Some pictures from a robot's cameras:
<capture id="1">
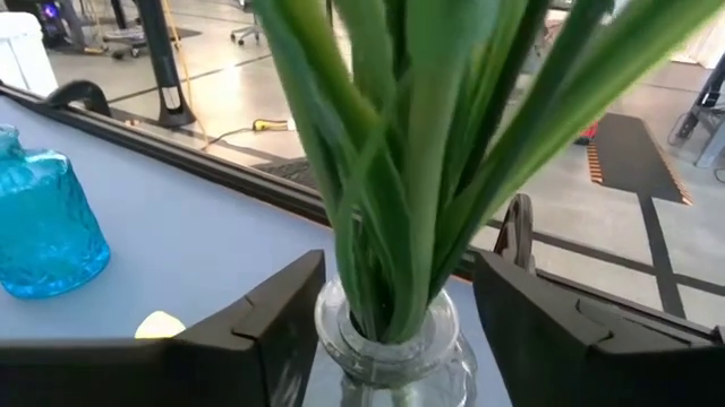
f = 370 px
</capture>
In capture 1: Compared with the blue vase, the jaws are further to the right in the image.
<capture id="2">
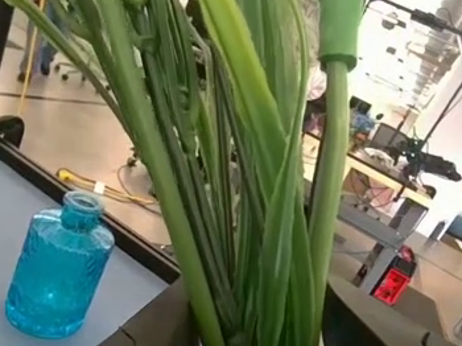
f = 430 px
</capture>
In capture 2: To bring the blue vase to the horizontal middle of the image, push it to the right.
